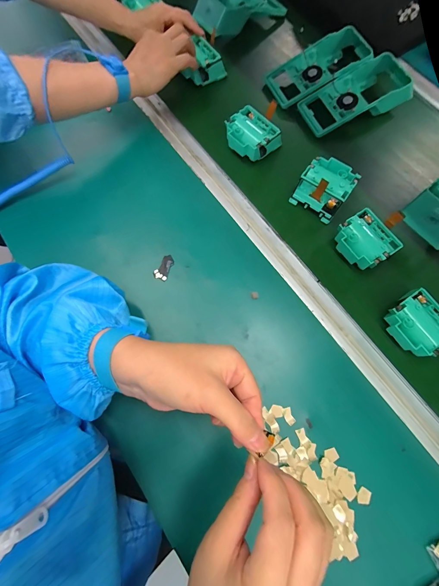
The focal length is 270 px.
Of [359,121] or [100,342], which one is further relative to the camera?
[359,121]

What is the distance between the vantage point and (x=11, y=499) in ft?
0.571

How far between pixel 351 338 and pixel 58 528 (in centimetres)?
36.4

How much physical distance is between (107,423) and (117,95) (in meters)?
0.470

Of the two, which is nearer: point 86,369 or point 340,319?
point 86,369

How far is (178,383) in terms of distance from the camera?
204mm

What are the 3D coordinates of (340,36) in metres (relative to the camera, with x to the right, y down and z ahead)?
(0.226, -0.480, 0.508)

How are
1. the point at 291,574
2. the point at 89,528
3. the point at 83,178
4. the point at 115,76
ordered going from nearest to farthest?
the point at 291,574 → the point at 89,528 → the point at 115,76 → the point at 83,178

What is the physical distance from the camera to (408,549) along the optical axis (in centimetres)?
31.7

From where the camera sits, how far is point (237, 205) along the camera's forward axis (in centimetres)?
42.4

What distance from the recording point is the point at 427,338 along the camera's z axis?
1.108ft

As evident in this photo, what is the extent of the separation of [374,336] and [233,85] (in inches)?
20.40

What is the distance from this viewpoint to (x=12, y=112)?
12.95 inches

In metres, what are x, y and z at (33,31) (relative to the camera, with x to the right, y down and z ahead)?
(-0.358, -0.503, 0.522)

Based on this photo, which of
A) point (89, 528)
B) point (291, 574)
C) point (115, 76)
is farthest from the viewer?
point (115, 76)

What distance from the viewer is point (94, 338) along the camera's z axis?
24.0 cm

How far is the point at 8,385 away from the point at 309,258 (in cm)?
40.6

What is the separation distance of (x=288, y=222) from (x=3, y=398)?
0.418 m

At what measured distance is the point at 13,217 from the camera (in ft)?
1.449

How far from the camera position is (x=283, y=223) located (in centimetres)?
44.8

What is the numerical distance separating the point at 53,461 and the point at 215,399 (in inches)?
5.40

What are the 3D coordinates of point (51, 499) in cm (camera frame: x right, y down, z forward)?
(-11.6, 14.3, 18.8)

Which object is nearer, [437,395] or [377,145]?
[437,395]
